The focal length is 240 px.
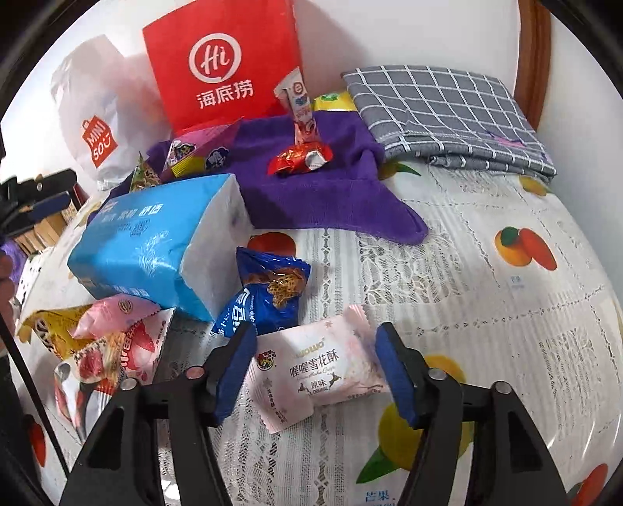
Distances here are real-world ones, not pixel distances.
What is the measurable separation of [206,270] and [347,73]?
1.263 feet

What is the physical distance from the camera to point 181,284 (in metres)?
0.11

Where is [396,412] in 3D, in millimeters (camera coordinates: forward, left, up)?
(99, -41, -74)

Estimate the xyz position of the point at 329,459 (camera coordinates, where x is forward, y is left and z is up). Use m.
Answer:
(0.086, -0.006, -0.093)

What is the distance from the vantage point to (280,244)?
0.592 ft

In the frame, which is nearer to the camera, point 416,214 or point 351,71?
point 416,214

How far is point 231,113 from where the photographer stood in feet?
0.99

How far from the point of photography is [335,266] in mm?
162

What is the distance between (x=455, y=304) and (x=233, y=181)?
169 mm

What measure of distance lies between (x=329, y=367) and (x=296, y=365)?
16 millimetres

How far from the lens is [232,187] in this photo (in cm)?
15.2

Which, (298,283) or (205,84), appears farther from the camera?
(205,84)

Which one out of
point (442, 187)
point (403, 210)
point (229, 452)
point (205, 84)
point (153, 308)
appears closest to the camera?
point (229, 452)

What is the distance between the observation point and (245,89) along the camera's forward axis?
269 mm

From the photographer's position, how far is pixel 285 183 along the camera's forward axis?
0.555 feet

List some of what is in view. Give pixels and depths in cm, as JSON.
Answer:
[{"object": "pale pink nougat packet", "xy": [323, 370], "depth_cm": 10.8}]

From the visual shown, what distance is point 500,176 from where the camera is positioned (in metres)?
0.23

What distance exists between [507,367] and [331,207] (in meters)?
0.16
